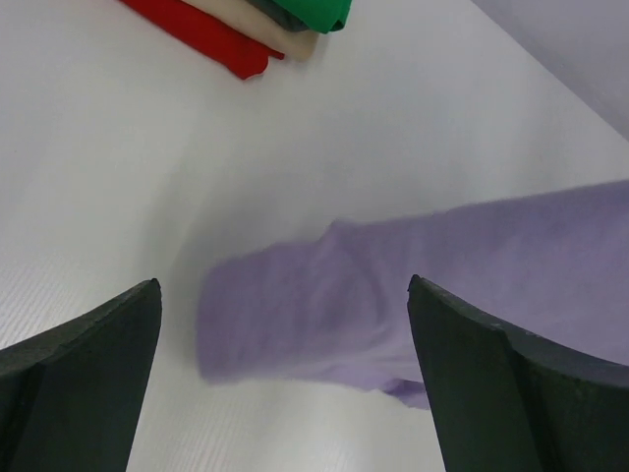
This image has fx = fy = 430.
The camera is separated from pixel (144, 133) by 31 cm.
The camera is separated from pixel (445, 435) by 12 cm.
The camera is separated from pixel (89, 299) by 27 cm.
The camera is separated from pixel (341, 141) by 40 cm.
